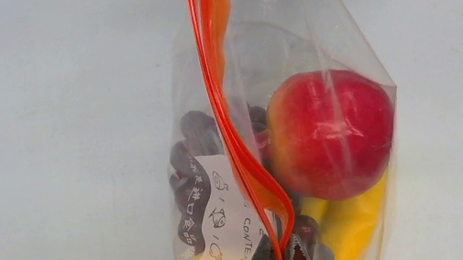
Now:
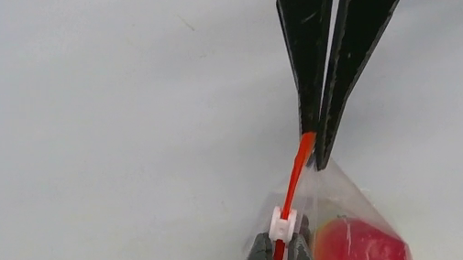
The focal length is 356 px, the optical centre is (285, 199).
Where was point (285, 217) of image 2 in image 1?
moved
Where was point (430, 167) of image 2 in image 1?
[446, 36]
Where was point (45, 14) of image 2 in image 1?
out of view
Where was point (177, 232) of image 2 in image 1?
[135, 106]
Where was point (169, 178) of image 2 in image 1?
[128, 41]
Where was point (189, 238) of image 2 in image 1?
[149, 113]
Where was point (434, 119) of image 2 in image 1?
out of view
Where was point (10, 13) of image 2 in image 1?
out of view
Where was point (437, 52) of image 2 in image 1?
out of view
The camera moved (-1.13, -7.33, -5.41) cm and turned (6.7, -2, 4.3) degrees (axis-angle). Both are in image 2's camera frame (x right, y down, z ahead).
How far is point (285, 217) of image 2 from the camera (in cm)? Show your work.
Match in image 1: it moved, so can't triangulate
Depth ≈ 14.0 cm
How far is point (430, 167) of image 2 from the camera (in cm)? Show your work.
Match in image 1: (446, 36)
Lens distortion: small
Without the rotation = (446, 36) rotated by (-6.7, 2, -4.3) degrees = (442, 70)
Parallax in y = 70 - 167 = -97 px
Pixels from centre = 70 - 199 = -129 px
Depth = (focal length * move down - pixels from centre * move ahead) / parallax = (356 * (-7.33) - (-129) * (-5.41)) / (-97) = (-2609.48 - 697.89) / (-97) = -3307.37 / (-97) = 34.1 cm
